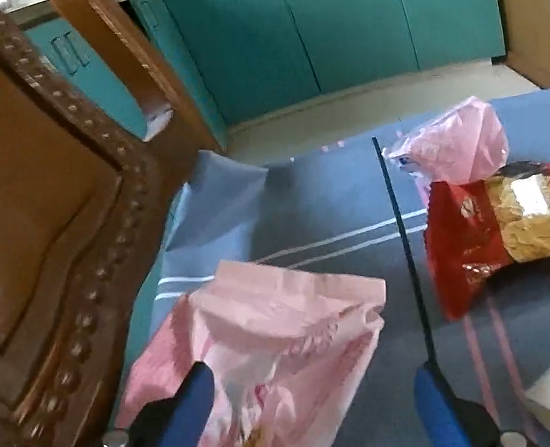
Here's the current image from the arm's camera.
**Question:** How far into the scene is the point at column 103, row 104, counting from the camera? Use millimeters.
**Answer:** About 774 millimeters.

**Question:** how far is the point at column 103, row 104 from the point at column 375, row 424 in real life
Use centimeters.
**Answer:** roughly 86.2 centimeters

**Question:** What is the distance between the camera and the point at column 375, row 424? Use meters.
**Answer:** I'd estimate 0.136 meters.

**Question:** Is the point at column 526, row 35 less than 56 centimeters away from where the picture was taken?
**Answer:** No

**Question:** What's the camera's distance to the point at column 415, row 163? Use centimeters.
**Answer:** The point at column 415, row 163 sits about 17.2 centimeters away.

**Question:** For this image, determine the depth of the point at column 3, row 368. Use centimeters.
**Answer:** 9.8 centimeters, roughly.

